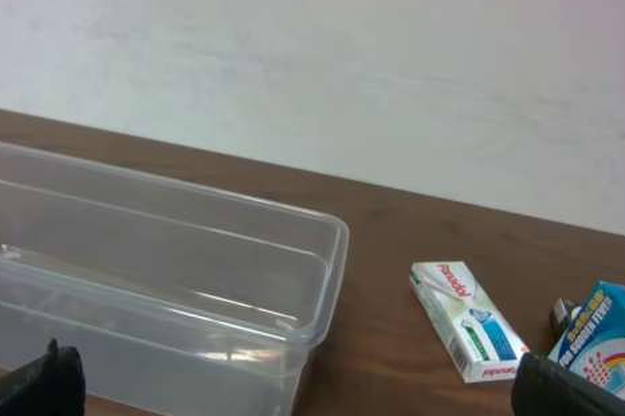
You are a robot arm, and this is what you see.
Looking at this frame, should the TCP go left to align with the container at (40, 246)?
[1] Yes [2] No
[1] Yes

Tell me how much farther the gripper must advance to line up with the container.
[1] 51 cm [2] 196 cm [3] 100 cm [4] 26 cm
[4] 26 cm

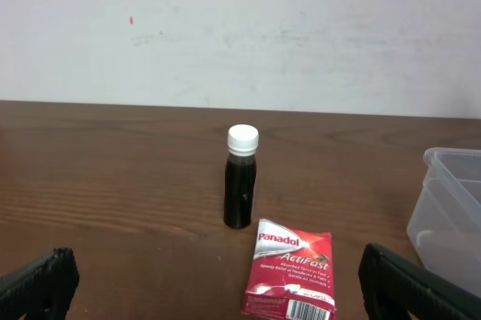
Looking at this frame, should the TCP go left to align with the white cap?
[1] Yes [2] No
[2] No

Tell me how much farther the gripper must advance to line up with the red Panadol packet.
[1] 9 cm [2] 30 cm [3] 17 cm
[1] 9 cm

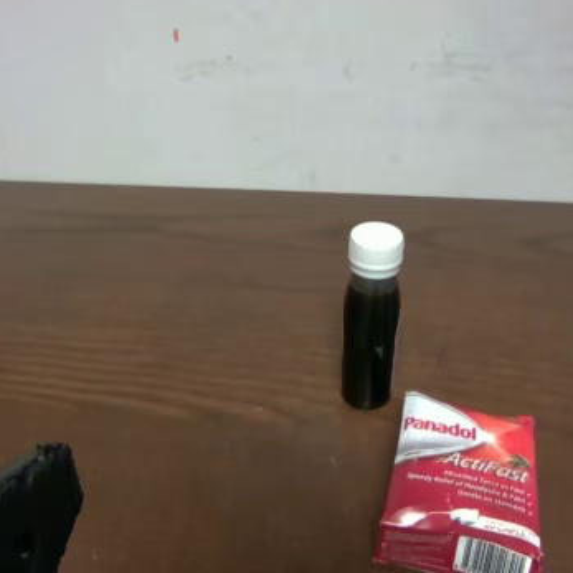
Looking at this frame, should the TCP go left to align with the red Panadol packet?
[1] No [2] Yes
[1] No

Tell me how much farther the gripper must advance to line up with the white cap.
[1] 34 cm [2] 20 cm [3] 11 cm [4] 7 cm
[2] 20 cm

